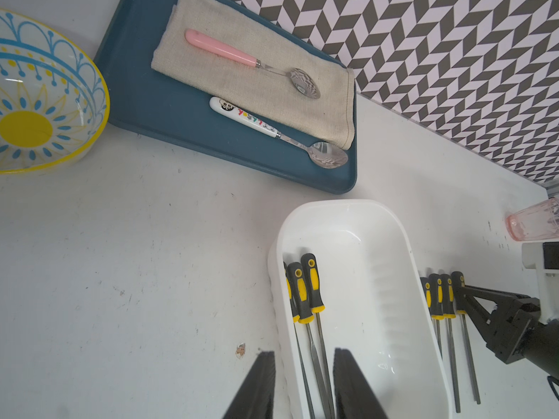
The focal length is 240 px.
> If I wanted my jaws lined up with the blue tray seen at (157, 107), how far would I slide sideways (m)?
left by 0.149 m
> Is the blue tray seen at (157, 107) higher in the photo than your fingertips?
yes
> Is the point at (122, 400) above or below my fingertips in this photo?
below
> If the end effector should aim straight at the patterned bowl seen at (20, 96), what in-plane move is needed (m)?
left by 0.246 m, then up by 0.082 m
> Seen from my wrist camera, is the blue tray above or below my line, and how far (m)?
up by 0.070 m
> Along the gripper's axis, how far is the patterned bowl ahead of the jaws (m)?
0.181 m
